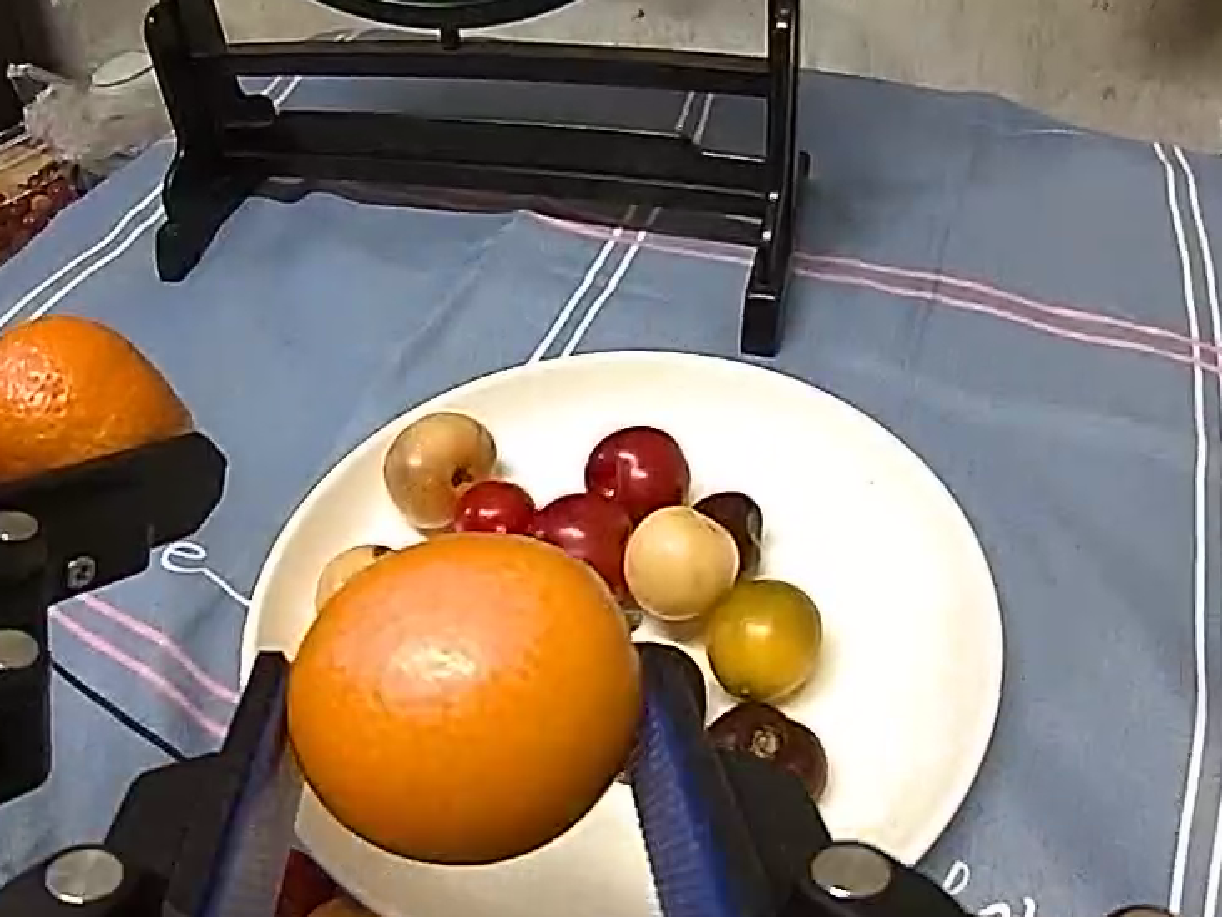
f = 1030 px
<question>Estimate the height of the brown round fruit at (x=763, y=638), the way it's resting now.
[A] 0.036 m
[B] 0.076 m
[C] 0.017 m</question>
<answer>[A]</answer>
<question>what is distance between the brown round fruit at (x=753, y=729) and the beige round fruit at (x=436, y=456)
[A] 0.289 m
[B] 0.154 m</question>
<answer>[B]</answer>
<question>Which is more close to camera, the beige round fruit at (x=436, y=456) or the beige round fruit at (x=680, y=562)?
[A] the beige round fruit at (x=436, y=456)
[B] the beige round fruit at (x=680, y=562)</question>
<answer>[B]</answer>
